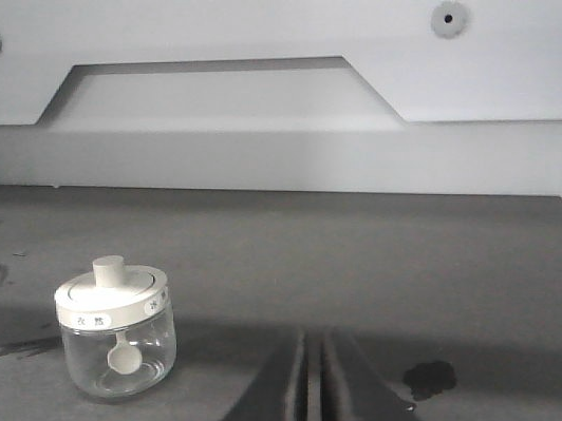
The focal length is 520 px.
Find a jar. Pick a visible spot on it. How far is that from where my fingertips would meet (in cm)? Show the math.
Where the fingertips would meet: at (309, 366), depth ≈ 12.0 cm
Jar: at (114, 310), depth ≈ 36.9 cm
Ahead = object depth - fingertip depth = 36.9 - 12.0 = 24.9 cm
Right of the fingertips ≈ -13.7 cm
Down from the fingertips ≈ 2.3 cm
Total distance = sqrt(ahead^2 + right^2 + down^2) = sqrt(24.9^2 + (-13.7)^2 + 2.3^2) = 28.5 cm
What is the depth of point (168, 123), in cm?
102.7
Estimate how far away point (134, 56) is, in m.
0.975
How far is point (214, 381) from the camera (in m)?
0.423
